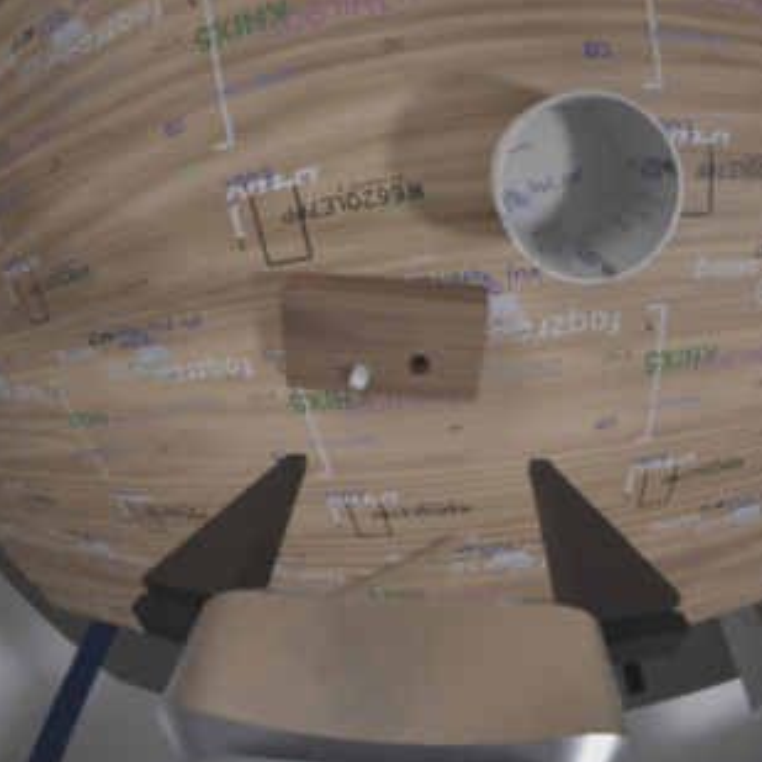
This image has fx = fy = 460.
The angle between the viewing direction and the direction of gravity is 33 deg.
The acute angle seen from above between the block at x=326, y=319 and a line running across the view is 1 deg.
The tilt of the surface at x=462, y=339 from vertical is 90 deg.
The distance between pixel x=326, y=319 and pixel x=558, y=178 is 11.9 centimetres.
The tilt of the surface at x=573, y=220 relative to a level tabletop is 0 deg.
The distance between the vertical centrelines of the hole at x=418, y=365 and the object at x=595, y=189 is 10.5 centimetres.
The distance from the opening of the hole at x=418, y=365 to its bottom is 1.0 centimetres.
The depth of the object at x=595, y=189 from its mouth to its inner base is 4.3 centimetres.
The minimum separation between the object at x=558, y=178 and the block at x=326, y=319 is 2.9 centimetres.
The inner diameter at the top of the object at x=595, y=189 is 6.6 centimetres.
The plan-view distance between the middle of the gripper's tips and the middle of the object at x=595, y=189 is 9.5 centimetres.
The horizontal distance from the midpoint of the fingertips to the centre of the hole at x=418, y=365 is 1.1 centimetres.
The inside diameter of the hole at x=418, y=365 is 1.1 centimetres.
